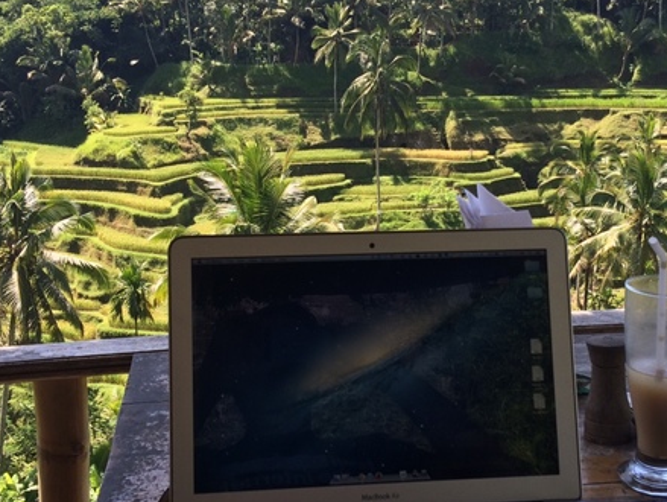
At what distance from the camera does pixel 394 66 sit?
2228 centimetres

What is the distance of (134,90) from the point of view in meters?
22.3

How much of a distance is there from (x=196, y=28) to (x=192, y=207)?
549 centimetres

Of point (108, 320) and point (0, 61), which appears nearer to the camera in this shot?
point (108, 320)

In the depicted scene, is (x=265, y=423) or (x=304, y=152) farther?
(x=304, y=152)

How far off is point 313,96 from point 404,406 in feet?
73.3

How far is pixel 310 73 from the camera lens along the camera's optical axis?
74.9ft

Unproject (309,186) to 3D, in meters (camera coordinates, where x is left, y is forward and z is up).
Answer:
(0.57, 20.68, 1.54)

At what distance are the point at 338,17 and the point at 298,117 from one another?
2.70 m

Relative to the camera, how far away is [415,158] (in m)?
21.8

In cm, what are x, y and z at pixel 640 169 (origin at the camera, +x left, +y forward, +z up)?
(-515, 1433, 136)

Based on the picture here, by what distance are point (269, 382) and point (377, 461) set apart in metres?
0.11

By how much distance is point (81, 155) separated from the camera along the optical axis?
67.9 feet

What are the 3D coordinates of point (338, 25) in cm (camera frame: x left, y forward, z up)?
(-12, 2179, 570)

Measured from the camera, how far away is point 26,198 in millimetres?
13219

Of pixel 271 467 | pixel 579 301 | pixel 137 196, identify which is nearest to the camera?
pixel 271 467

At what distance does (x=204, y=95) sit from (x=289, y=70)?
7.69ft

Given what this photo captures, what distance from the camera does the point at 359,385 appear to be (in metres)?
0.73

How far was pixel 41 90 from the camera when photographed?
68.8 ft

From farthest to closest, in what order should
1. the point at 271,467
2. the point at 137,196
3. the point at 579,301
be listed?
the point at 137,196 → the point at 579,301 → the point at 271,467

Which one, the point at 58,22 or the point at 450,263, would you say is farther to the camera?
the point at 58,22

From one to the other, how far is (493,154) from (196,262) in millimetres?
22070

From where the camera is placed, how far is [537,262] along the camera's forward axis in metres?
0.76
